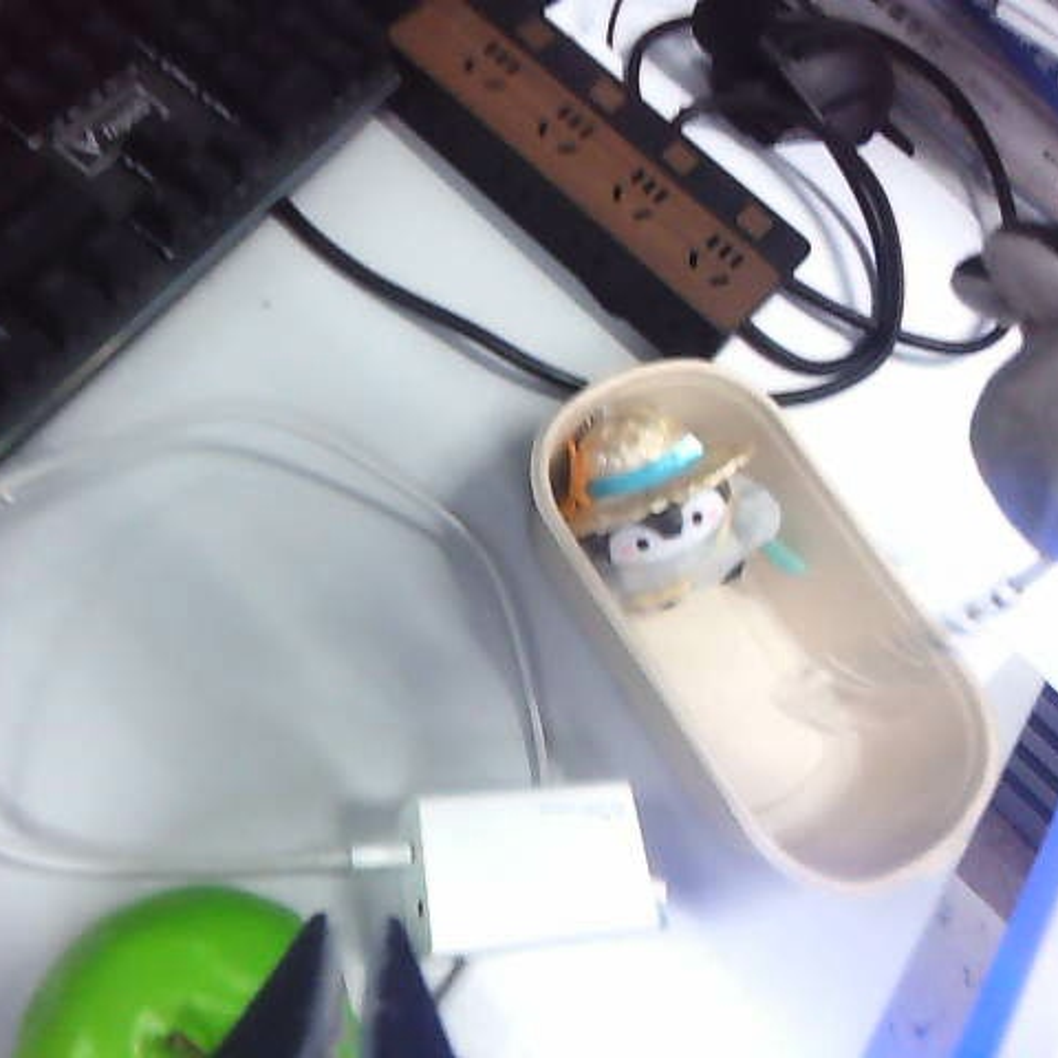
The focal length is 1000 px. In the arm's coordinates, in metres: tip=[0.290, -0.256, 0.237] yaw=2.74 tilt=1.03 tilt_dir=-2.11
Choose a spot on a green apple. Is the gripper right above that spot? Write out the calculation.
Green apple: at (157, 981)
Where the gripper would land: (229, 1036)
Gap right in the picture ~ -0.020 m
Gap up in the picture ~ 0.007 m
Picture right, in the arm's axes = (cos(yaw), sin(yaw)) = (cos(2.74), sin(2.74)) = (-0.920, 0.391)
Picture up, in the arm's axes = (-sin(yaw), cos(yaw)) = (-0.391, -0.920)
Move = gap right * picture right + gap up * picture up = -0.020 * (-0.920, 0.391) + 0.007 * (-0.391, -0.920) = (0.016, -0.014) m
Target = tip + move = (0.290, -0.256) + (0.016, -0.014) = (0.306, -0.270) m
Length of the move = sqrt(0.016**2 + (-0.014)**2) = 0.021 m
Lined up (within 0.02 m)? 0.021 >= 0.02, so no
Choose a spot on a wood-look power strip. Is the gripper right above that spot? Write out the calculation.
Wood-look power strip: at (671, 243)
Where the gripper would land: (229, 1036)
Gap right in the picture ~ 0.138 m
Gap up in the picture ~ 0.293 m
Picture right, in the arm's axes = (cos(yaw), sin(yaw)) = (cos(2.74), sin(2.74)) = (-0.920, 0.391)
Picture up, in the arm's axes = (-sin(yaw), cos(yaw)) = (-0.391, -0.920)
Move = gap right * picture right + gap up * picture up = 0.138 * (-0.920, 0.391) + 0.293 * (-0.391, -0.920) = (-0.242, -0.216) m
Target = tip + move = (0.290, -0.256) + (-0.242, -0.216) = (0.048, -0.472) m
Length of the move = sqrt((-0.242)**2 + (-0.216)**2) = 0.324 m
Lined up (within 0.02 m)? 0.324 >= 0.02, so no
